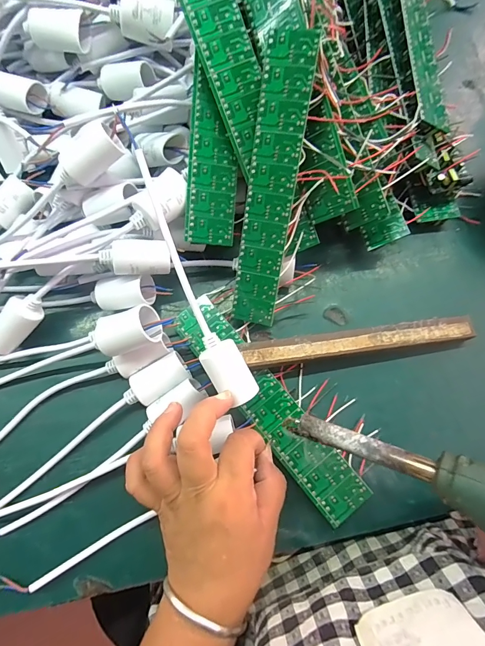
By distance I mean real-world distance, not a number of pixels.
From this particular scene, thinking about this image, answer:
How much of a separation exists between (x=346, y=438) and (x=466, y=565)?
9.1 cm

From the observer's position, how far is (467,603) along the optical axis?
190 millimetres

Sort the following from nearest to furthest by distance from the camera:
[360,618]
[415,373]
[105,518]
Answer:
[360,618] < [105,518] < [415,373]

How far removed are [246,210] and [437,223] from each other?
18.7 centimetres

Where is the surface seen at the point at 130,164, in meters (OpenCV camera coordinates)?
(-0.100, -0.142, 0.323)

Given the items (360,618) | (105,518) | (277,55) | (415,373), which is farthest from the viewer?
(415,373)

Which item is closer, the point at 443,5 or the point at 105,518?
the point at 105,518

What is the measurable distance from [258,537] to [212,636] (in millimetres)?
61

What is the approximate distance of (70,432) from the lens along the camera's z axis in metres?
0.296

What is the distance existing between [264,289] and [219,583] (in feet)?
0.664

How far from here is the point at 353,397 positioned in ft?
0.985

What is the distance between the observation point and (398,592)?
20.8 centimetres

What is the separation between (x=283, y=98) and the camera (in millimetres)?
252

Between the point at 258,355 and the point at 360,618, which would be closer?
the point at 360,618

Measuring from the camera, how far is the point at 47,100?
12.80 inches

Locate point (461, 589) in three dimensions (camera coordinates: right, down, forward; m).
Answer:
(0.119, 0.145, 0.196)

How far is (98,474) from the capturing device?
284 mm

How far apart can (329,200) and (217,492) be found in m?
0.223

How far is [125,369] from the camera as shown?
28.7cm

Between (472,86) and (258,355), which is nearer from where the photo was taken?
(258,355)

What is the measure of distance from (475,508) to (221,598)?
0.503ft

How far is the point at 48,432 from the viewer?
0.968 ft

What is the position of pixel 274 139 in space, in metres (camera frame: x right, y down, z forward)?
(0.023, -0.133, 0.260)
